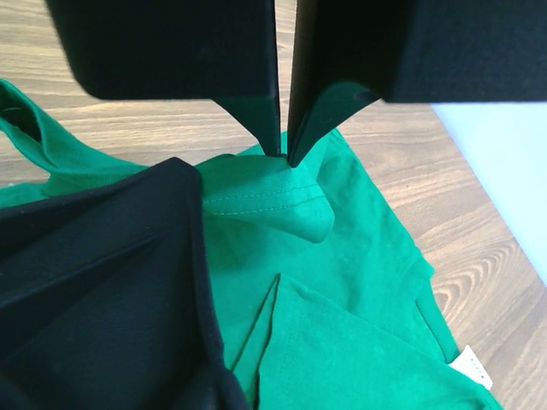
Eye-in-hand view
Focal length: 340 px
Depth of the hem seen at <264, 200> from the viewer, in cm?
13.9 cm.
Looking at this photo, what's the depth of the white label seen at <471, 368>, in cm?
25.4 cm.
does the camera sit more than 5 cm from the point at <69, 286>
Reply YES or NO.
YES.
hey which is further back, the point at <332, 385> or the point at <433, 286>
The point at <433, 286>.
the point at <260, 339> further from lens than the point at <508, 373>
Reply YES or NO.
NO.
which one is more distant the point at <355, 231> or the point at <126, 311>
The point at <355, 231>.
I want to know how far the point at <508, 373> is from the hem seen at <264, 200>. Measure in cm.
29.7 cm.
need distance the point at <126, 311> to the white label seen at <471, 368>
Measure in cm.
27.9 cm.
